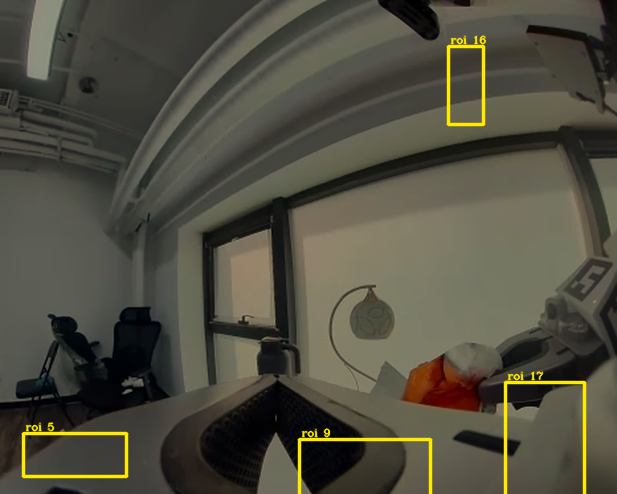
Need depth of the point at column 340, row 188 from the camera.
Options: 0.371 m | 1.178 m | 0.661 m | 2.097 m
1.178 m
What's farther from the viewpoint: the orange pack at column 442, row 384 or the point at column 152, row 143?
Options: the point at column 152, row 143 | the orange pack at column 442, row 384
the point at column 152, row 143
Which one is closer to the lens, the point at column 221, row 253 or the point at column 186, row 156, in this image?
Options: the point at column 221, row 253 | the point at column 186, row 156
the point at column 186, row 156
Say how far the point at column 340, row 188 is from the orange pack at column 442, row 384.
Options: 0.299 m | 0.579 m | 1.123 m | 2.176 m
1.123 m
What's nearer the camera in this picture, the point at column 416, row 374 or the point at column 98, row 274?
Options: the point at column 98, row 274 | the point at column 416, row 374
the point at column 416, row 374
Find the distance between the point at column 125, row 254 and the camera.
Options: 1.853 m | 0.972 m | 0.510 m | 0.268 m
1.853 m
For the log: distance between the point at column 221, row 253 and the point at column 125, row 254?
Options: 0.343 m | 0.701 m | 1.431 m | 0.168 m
1.431 m
